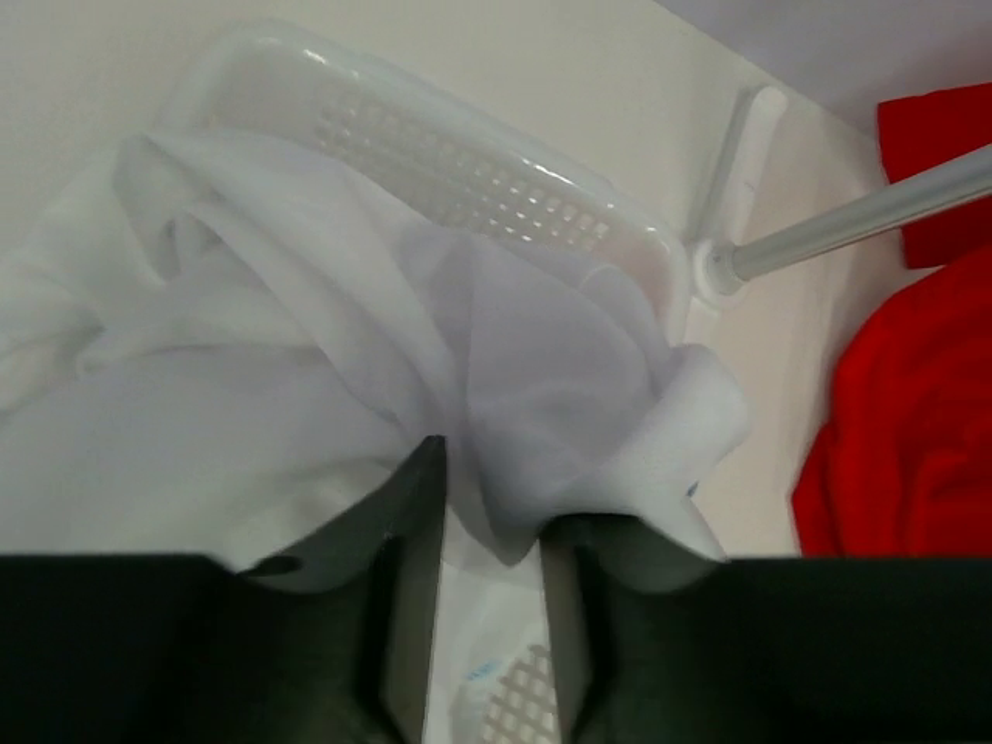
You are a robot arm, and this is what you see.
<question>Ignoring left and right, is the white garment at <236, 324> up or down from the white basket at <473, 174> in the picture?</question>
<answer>down</answer>
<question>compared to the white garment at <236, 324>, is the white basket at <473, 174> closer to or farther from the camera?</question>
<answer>farther</answer>
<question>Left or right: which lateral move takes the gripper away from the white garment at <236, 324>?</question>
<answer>right</answer>
